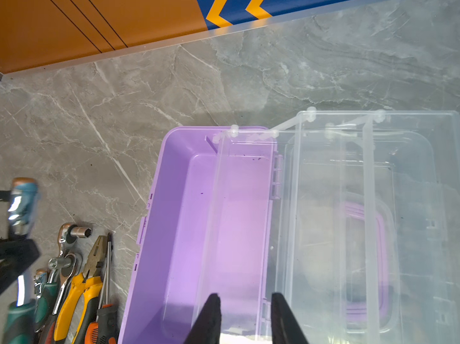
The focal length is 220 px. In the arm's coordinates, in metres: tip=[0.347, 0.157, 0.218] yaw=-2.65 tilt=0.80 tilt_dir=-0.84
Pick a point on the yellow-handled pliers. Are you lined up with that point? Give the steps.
Yellow-handled pliers: at (87, 281)
Where the gripper would land if lowered straight down: (280, 270)
Offset right in the image ≈ -0.286 m
Offset up in the image ≈ -0.013 m
Image right, in the arm's axes = (cos(yaw), sin(yaw)) = (cos(-2.65), sin(-2.65)) = (-0.882, -0.472)
Image up, in the arm's axes = (-sin(yaw), cos(yaw)) = (0.472, -0.882)
Move = offset right × image right + offset up × image up = -0.286 × (-0.882, -0.472) + (-0.013) × (0.472, -0.882) = (0.246, 0.146) m
Goal = tip + move = (0.347, 0.157) + (0.246, 0.146) = (0.593, 0.303) m
Distance to move = √(0.246² + 0.146²) = 0.286 m
Lined up (within 0.02 m)? 0.286 ≥ 0.02, so no
